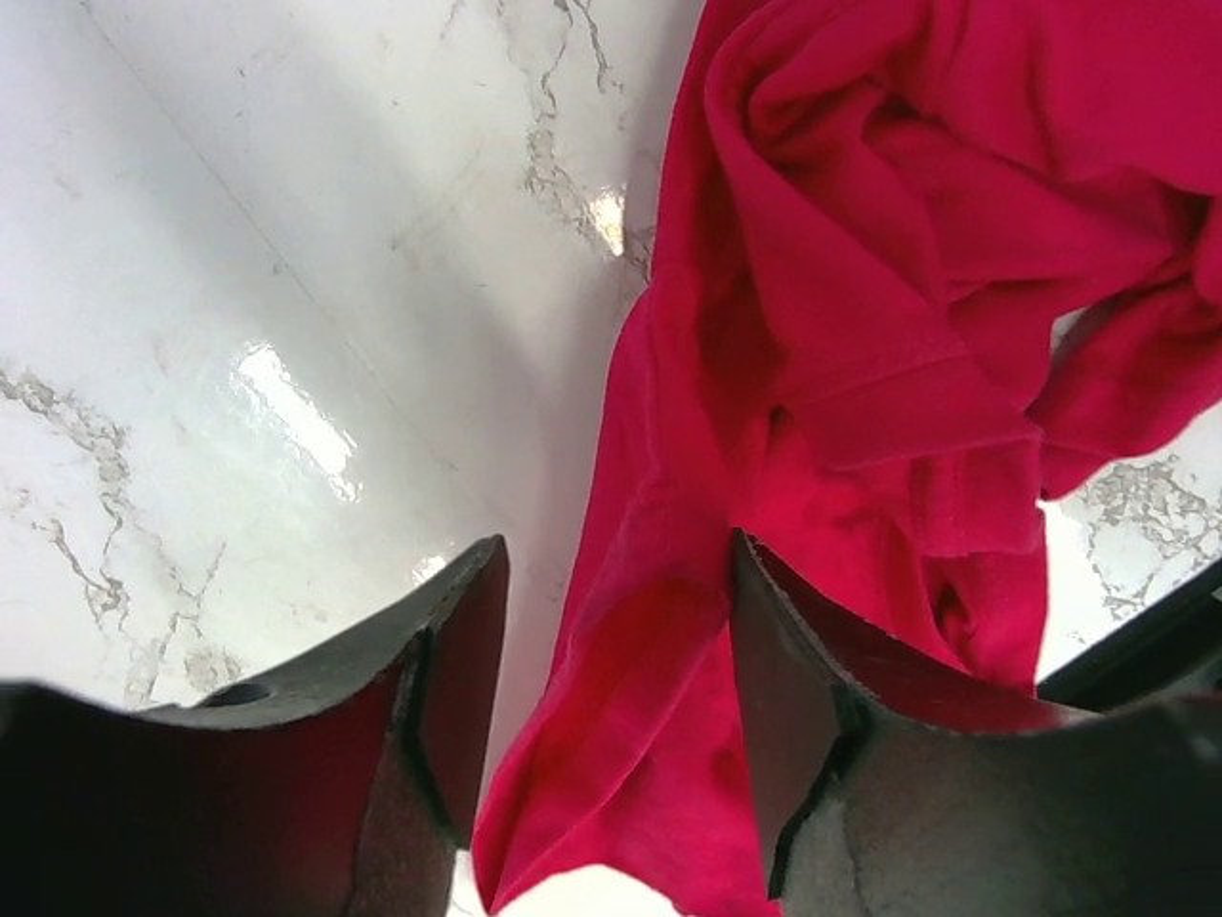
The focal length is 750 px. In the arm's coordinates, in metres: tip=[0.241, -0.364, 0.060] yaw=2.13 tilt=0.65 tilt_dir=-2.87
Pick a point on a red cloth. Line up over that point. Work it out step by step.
Red cloth: at (905, 182)
Where the gripper would land: (613, 555)
Error right in the picture ≈ 0.060 m
Error up in the picture ≈ 0.072 m
Picture right, in the arm's axes = (cos(yaw), sin(yaw)) = (cos(2.13), sin(2.13)) = (-0.531, 0.848)
Picture up, in the arm's axes = (-sin(yaw), cos(yaw)) = (-0.848, -0.531)
Move = error right * picture right + error up * picture up = 0.060 * (-0.531, 0.848) + 0.072 * (-0.848, -0.531) = (-0.093, 0.013) m
Goal = tip + move = (0.241, -0.364) + (-0.093, 0.013) = (0.148, -0.351) m
Distance to move = sqrt((-0.093)^2 + 0.013^2) = 0.094 m
Already lined up (within 0.02 m)? 0.094 >= 0.02, so no
